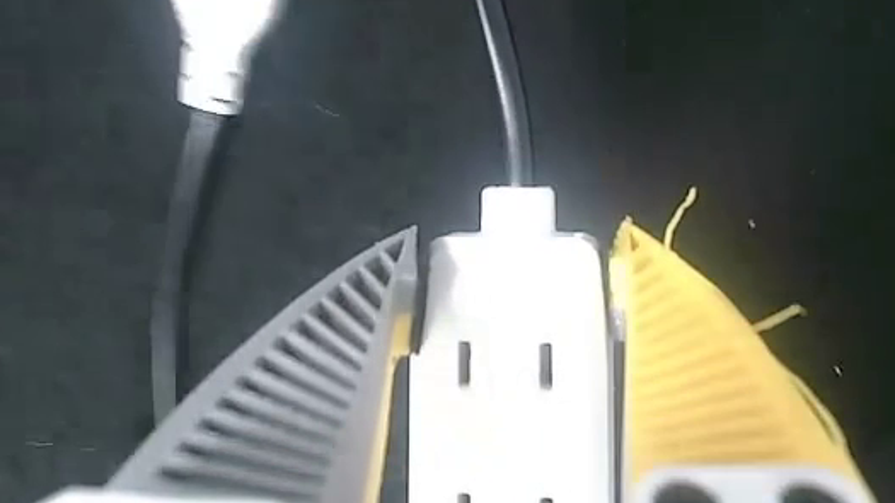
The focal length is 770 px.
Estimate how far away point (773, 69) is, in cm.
19.2
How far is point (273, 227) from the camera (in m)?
0.20
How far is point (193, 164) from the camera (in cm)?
19.6
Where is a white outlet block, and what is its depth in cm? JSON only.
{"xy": [512, 375], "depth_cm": 11.8}
